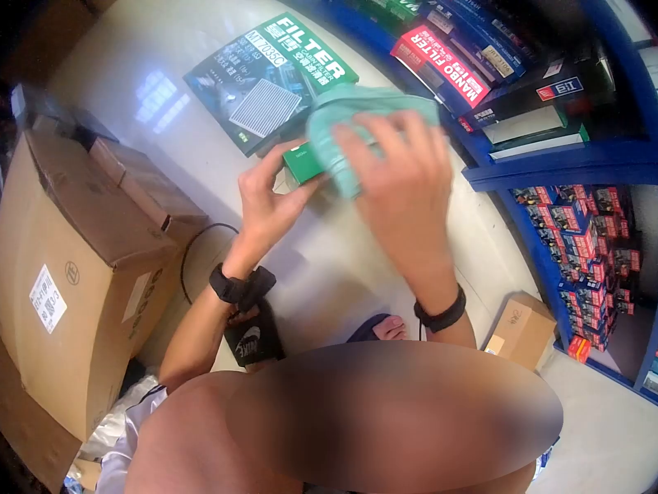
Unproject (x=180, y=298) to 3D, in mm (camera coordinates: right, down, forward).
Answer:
(-310, 104, 455)

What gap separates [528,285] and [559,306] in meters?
0.151

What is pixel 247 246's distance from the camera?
0.979 feet

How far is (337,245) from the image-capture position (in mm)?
543

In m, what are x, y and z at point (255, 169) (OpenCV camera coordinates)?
(-0.080, -0.085, 0.258)

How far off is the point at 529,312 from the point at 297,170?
69.2cm

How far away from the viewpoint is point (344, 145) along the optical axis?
0.685 ft

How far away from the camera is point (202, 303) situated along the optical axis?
296 millimetres

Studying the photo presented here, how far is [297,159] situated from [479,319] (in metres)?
0.650

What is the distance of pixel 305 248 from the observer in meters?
0.535

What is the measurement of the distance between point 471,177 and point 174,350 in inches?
27.81

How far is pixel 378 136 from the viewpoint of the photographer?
194mm

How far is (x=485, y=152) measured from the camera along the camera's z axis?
1.506 feet

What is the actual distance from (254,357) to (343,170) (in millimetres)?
416

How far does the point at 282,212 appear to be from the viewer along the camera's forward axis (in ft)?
0.953

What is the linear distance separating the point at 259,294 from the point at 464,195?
531mm

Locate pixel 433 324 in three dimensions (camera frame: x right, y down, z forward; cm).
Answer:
(12.0, 8.9, 26.6)

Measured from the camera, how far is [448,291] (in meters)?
0.249
